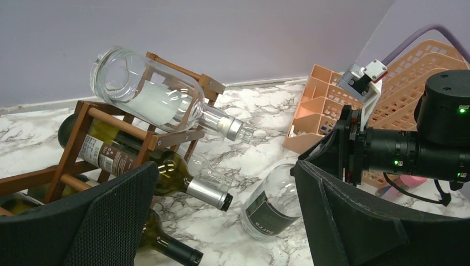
- sideways alignment to the wooden wine rack at x=57, y=174: 243 mm to the left.
- fingertip-to-wine bottle at x=161, y=97 distance: 247 mm.
- sensor-to-wooden wine rack at x=57, y=174 distance: 333 mm.
- TCP approach distance the dark label at x=268, y=220: 77 mm.
- the dark label at x=268, y=220 horizontal side vs hand: Right.
